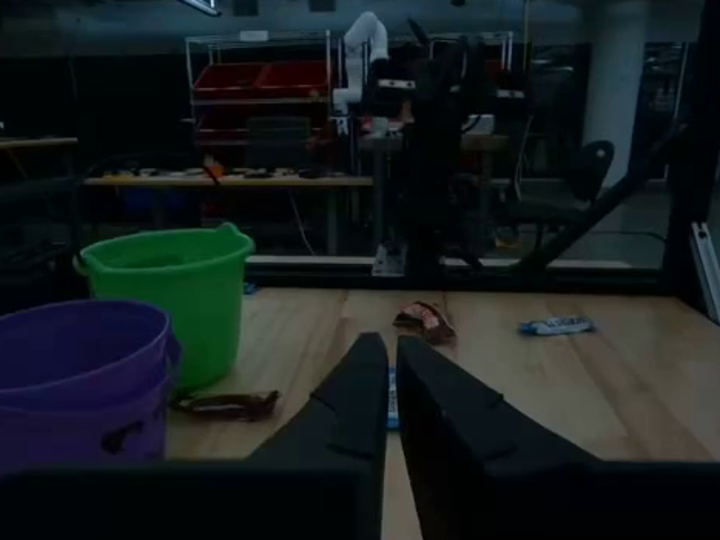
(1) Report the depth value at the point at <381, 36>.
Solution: 2.52 m
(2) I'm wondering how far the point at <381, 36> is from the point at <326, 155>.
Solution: 0.79 m
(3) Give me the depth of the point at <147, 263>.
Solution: 0.53 m
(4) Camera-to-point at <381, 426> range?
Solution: 0.07 m
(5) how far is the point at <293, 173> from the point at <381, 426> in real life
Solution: 3.14 m
